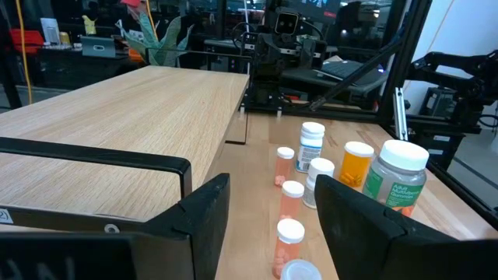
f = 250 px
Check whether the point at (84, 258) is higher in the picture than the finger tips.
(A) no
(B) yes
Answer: A
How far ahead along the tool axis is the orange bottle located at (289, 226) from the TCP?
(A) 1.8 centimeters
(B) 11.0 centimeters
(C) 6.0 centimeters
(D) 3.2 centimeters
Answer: B
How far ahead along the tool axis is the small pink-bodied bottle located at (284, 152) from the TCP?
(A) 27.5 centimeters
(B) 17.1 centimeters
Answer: A
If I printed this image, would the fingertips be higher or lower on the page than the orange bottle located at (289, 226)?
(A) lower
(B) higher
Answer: B
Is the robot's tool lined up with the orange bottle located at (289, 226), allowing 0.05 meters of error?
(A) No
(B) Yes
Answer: A
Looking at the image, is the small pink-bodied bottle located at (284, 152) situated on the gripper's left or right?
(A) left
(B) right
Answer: B
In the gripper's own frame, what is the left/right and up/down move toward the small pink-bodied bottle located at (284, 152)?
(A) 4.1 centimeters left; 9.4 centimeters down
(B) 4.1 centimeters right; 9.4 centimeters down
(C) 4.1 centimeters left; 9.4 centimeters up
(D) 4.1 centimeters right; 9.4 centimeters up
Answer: B
